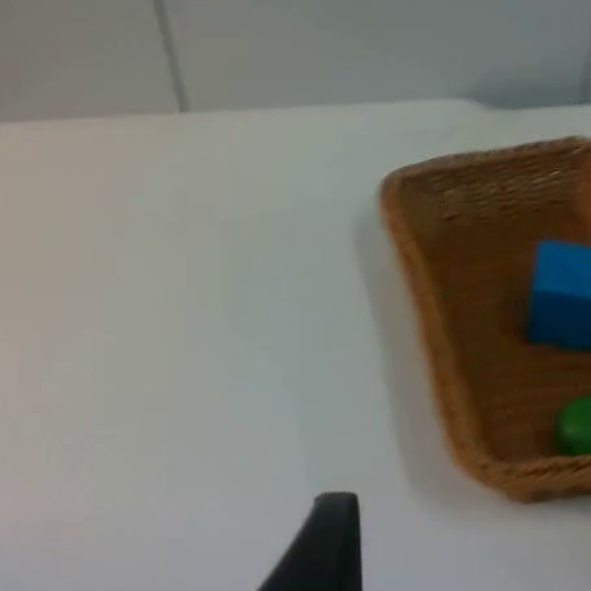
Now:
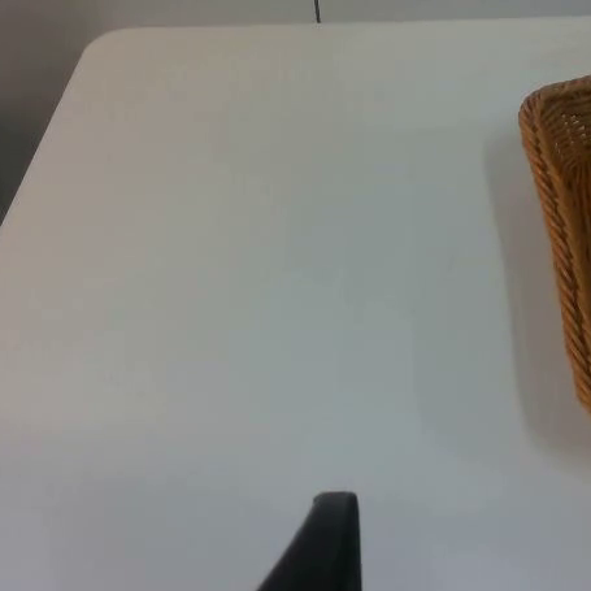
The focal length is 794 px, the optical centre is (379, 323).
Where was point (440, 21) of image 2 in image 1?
[301, 108]
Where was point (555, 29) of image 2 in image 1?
[407, 112]
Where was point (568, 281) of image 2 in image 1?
[434, 347]
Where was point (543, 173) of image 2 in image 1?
[403, 248]
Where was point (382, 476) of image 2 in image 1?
[271, 552]
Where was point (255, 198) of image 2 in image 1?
[128, 286]
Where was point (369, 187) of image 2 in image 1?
[242, 269]
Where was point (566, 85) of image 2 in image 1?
[419, 166]
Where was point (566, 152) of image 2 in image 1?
[425, 227]
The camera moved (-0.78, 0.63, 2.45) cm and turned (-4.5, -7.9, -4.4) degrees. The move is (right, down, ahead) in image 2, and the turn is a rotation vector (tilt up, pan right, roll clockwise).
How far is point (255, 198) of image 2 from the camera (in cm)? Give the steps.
In image 1: (128, 286)
Lens distortion: small
With the camera's turn undone = (128, 286) rotated by (4.5, 7.9, 4.4) degrees = (248, 211)
Parallax in y = 211 - 198 = 13 px
Pixels from centre = 211 - 323 = -112 px
Depth = (focal length * move down - pixels from centre * move ahead) / parallax = (794 * 0.63 - (-112) * 2.45) / 13 = (500.22 - (-274.4)) / 13 = 774.62 / 13 = 59.6 cm
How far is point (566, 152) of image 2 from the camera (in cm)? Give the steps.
In image 1: (425, 227)
Lens distortion: small
With the camera's turn undone = (425, 227) rotated by (4.5, 7.9, 4.4) degrees = (548, 169)
Parallax in x = 548 - 566 = -18 px
Pixels from centre = 548 - 379 = 169 px
Depth = (focal length * move right - pixels from centre * move ahead) / parallax = (794 * (-0.78) - 169 * 2.45) / (-18) = (-619.32 - 414.05) / (-18) = -1033.37 / (-18) = 57.4 cm
